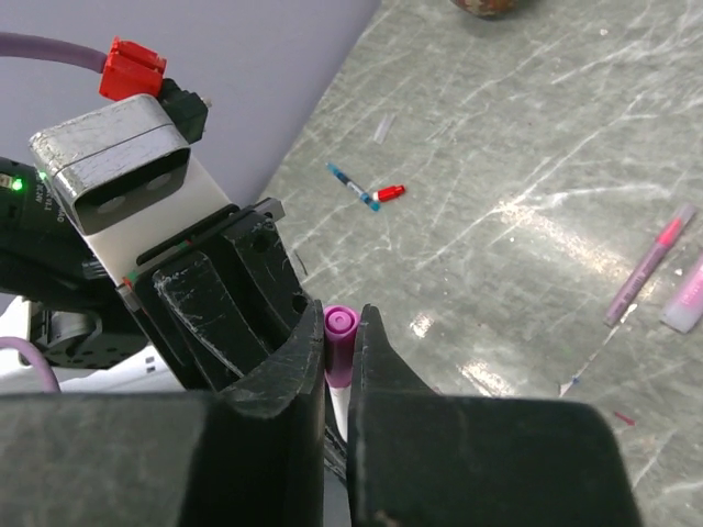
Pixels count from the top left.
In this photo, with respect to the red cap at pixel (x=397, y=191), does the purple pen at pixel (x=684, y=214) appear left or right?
right

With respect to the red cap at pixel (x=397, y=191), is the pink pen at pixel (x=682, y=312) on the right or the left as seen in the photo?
right

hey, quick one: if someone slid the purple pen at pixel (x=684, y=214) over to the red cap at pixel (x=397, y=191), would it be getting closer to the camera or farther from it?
farther

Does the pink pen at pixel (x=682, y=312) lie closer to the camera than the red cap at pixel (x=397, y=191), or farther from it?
closer

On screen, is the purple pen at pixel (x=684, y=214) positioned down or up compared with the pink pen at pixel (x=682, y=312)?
up

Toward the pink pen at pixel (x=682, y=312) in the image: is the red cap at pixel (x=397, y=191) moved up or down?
down

